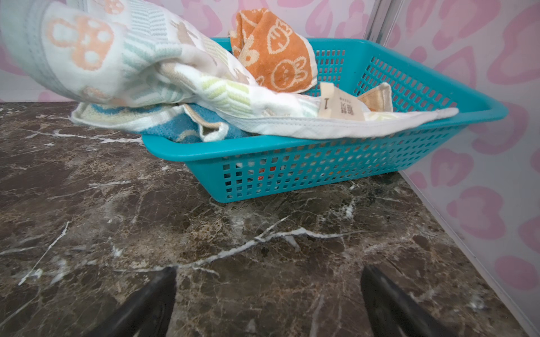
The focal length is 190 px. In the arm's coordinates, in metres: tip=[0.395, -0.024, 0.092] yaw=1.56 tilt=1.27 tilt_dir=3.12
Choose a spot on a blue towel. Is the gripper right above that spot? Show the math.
Blue towel: at (175, 126)
Spot straight below the gripper: (262, 315)
Error right in the picture: about -0.064 m
Error up in the picture: about 0.080 m
Picture right, in the arm's axes = (cos(yaw), sin(yaw)) = (cos(1.56), sin(1.56)) = (0.011, 1.000)
Picture up, in the arm's axes = (-sin(yaw), cos(yaw)) = (-1.000, 0.011)
Move = error right * picture right + error up * picture up = -0.064 * (0.011, 1.000) + 0.080 * (-1.000, 0.011) = (-0.081, -0.063) m
Target = tip + move = (0.395, -0.024) + (-0.081, -0.063) = (0.314, -0.087) m
Distance to move = sqrt((-0.081)^2 + (-0.063)^2) = 0.103 m
Lined up (within 0.02 m)? 0.103 >= 0.02, so no
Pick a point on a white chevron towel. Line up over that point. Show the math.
White chevron towel: at (146, 66)
Spot straight below the gripper: (262, 315)
Error right in the picture: about -0.071 m
Error up in the picture: about 0.083 m
Picture right, in the arm's axes = (cos(yaw), sin(yaw)) = (cos(1.56), sin(1.56)) = (0.011, 1.000)
Picture up, in the arm's axes = (-sin(yaw), cos(yaw)) = (-1.000, 0.011)
Move = error right * picture right + error up * picture up = -0.071 * (0.011, 1.000) + 0.083 * (-1.000, 0.011) = (-0.084, -0.070) m
Target = tip + move = (0.395, -0.024) + (-0.084, -0.070) = (0.311, -0.094) m
Distance to move = sqrt((-0.084)^2 + (-0.070)^2) = 0.109 m
Lined up before the move (within 0.02 m)? 0.109 >= 0.02, so no
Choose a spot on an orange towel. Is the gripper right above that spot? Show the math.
Orange towel: at (274, 55)
Spot straight below the gripper: (262, 315)
Error right in the picture: about 0.012 m
Error up in the picture: about 0.295 m
Picture right, in the arm's axes = (cos(yaw), sin(yaw)) = (cos(1.56), sin(1.56)) = (0.011, 1.000)
Picture up, in the arm's axes = (-sin(yaw), cos(yaw)) = (-1.000, 0.011)
Move = error right * picture right + error up * picture up = 0.012 * (0.011, 1.000) + 0.295 * (-1.000, 0.011) = (-0.295, 0.015) m
Target = tip + move = (0.395, -0.024) + (-0.295, 0.015) = (0.100, -0.009) m
Distance to move = sqrt((-0.295)^2 + 0.015^2) = 0.295 m
Lined up (within 0.02 m)? 0.295 >= 0.02, so no
